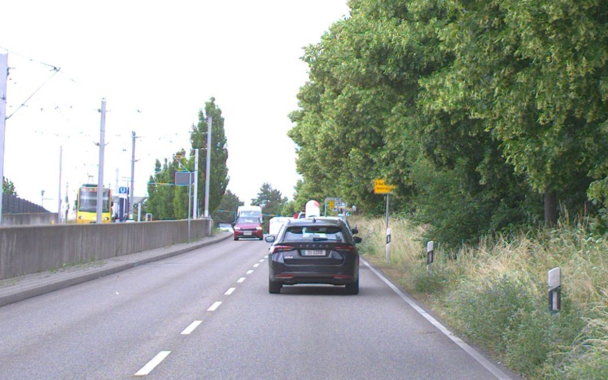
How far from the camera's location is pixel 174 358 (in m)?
19.4

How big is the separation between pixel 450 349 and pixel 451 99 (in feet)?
39.3

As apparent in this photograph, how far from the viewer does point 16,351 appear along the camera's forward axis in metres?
20.4

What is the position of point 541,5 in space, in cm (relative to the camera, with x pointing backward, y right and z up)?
(-1686, 218, 168)

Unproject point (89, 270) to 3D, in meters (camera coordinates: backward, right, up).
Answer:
(-42.45, -4.96, -1.84)

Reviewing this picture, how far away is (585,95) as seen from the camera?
59.0 feet

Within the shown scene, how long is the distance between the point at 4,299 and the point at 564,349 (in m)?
15.5

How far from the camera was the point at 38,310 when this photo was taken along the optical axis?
2879 cm

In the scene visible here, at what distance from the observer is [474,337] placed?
71.9 feet

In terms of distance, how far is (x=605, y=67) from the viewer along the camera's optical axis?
16.5m

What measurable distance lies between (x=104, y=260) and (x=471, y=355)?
1104 inches

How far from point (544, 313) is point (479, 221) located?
22686 millimetres

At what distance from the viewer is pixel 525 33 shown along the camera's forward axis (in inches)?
694

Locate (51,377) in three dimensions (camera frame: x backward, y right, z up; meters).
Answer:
(-17.12, -2.35, -1.74)

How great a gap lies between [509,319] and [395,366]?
157 cm

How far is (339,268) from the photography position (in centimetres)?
3431

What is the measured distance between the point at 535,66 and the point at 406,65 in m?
13.9

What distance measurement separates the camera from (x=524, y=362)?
59.4 ft
